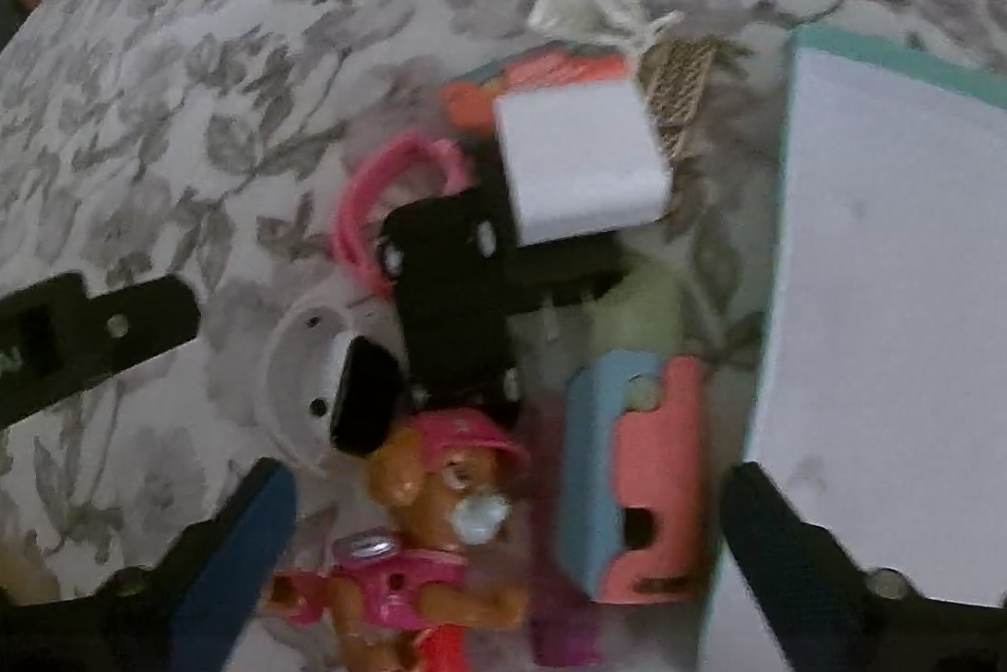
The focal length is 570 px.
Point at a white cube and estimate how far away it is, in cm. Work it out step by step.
Location: (582, 151)
Endpoints: (505, 171), (658, 144)
Apparent size = √((658 − 505)² + (171 − 144)²) = 155 px
True size ≈ 4.2 cm
Depth = focal length × true size / apparent size = 570 × 4.2 / 155 = 15.4 cm
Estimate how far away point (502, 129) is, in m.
0.151
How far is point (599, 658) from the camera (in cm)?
14.2
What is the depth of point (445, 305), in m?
0.164
